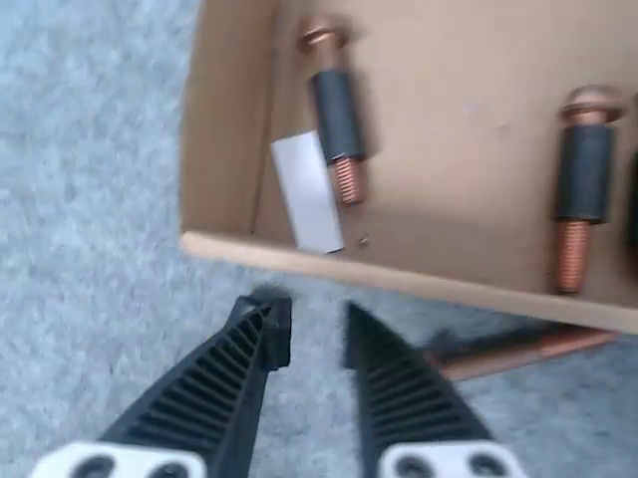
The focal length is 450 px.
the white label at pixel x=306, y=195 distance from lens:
0.182 meters.
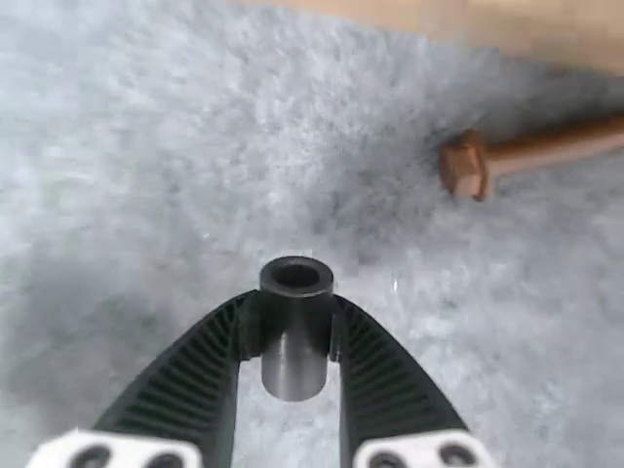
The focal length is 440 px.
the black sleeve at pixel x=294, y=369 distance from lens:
0.114 meters.
